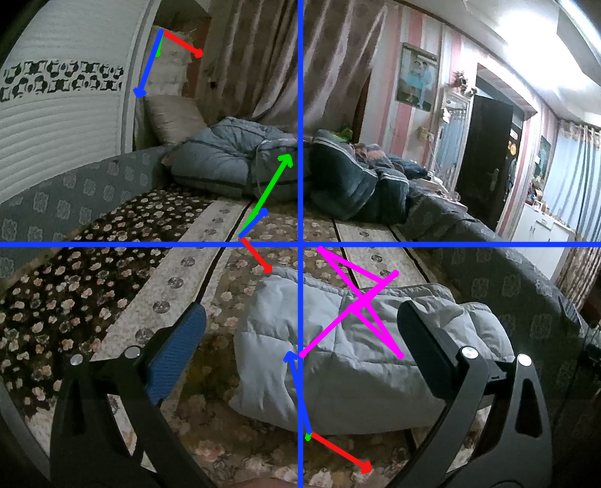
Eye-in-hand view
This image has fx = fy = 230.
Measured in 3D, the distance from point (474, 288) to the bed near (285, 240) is 2 ft.
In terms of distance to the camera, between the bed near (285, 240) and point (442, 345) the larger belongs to the bed near (285, 240).
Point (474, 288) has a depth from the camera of 2 ft.
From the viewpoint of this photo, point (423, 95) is 6 ft away.
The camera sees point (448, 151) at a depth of 7 ft.
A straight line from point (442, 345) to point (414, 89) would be 8 ft long.
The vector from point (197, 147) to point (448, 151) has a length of 8 ft.
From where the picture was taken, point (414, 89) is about 6 ft away.
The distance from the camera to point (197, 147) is 4 ft.
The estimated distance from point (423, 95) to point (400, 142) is 2 ft.
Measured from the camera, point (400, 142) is 7 ft away.
